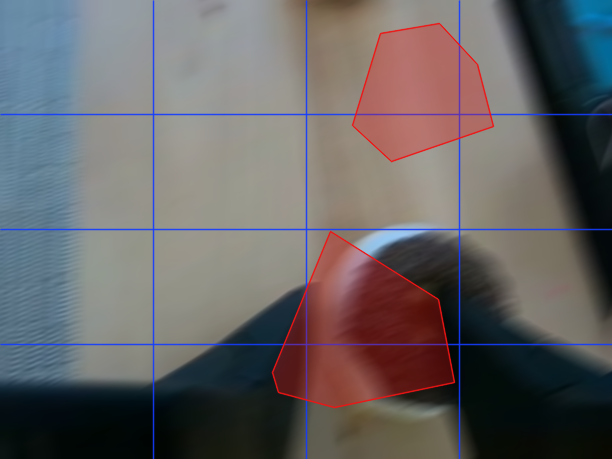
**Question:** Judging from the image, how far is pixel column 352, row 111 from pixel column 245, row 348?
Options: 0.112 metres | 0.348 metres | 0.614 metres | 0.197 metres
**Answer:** 0.112 metres

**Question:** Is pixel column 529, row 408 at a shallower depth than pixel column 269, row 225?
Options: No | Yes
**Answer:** Yes

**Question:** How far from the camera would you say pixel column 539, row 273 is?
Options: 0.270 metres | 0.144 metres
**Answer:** 0.144 metres

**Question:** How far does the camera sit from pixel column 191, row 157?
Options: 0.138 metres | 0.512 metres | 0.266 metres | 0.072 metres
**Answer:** 0.138 metres

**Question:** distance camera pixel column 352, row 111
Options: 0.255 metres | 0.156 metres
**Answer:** 0.156 metres

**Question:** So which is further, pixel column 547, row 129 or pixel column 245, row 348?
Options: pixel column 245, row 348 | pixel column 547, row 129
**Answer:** pixel column 547, row 129

